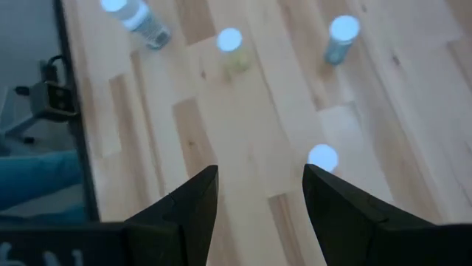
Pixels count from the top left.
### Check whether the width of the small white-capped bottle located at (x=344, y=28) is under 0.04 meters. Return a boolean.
true

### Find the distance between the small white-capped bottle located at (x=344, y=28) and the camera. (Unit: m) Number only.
0.232

